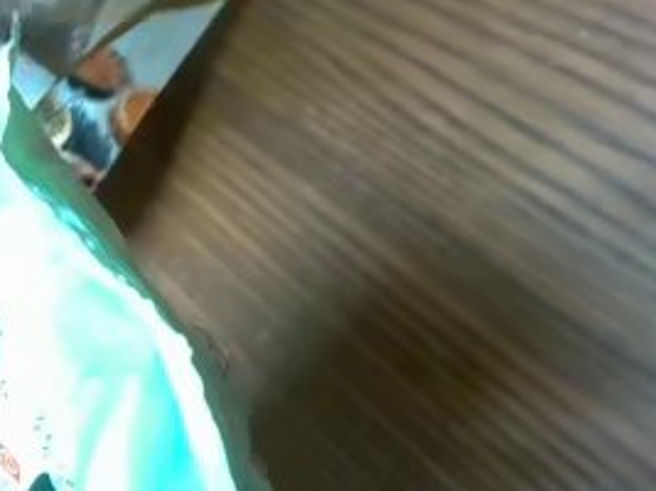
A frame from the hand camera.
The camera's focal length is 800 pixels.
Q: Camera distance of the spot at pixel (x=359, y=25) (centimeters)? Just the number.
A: 18.1
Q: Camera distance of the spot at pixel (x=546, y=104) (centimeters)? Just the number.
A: 16.1
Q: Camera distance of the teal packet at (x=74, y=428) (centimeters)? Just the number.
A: 7.7
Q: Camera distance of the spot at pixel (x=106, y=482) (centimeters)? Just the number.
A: 7.4
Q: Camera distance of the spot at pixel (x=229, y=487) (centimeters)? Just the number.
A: 7.4
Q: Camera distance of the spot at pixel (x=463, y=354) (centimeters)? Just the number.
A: 16.7
